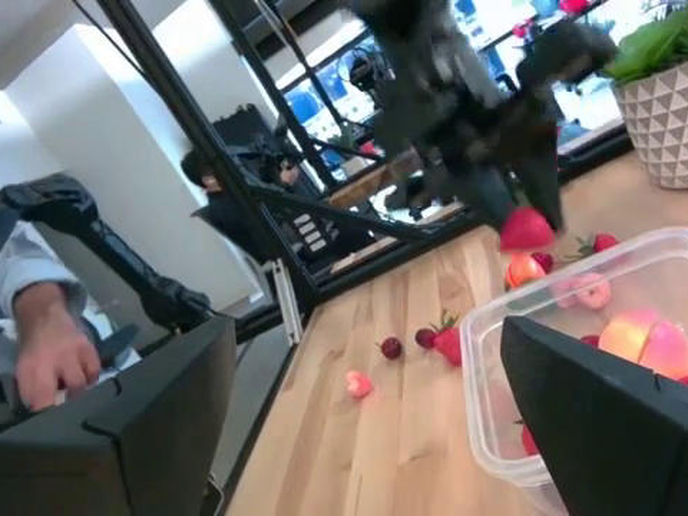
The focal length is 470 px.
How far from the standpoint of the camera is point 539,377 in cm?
9.3

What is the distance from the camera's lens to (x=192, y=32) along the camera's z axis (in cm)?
405.2

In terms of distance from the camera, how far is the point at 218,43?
406.0 centimetres

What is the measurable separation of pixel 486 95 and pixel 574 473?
0.257 metres

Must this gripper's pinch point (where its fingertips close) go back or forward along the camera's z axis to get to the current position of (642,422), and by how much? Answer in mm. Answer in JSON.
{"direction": "back", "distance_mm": 42}

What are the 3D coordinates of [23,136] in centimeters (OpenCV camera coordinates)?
(-263.8, -99.7, 376.6)

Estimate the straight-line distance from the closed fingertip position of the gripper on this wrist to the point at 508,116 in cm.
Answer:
23.1

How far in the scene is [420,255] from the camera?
75.2 cm

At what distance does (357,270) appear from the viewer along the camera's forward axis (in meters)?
0.802

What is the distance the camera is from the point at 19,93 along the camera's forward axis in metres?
3.748

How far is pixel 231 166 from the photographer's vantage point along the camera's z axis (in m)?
0.726

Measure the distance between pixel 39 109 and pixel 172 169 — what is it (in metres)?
1.217

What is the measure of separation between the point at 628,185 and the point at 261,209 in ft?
1.700

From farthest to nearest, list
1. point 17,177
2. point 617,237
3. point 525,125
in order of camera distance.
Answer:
point 17,177
point 617,237
point 525,125

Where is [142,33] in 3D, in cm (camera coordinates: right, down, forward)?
(-29.0, -32.2, 66.2)

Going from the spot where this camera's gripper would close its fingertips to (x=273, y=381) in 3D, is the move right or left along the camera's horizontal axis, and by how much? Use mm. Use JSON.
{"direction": "left", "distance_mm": 108}

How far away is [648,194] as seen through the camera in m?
0.525

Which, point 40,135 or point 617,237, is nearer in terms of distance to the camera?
point 617,237

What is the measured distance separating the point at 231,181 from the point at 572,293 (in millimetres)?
539

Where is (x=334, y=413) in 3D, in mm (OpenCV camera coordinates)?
(-10, 164, 492)

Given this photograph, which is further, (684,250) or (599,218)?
(599,218)

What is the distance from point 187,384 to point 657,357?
28.2 centimetres

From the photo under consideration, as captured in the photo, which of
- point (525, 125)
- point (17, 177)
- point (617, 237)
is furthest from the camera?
point (17, 177)

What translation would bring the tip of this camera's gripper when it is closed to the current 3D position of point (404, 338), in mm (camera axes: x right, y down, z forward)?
(62, 76, 436)

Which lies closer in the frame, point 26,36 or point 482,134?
point 482,134

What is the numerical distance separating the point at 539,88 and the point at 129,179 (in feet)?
13.387

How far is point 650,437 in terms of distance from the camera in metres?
0.067
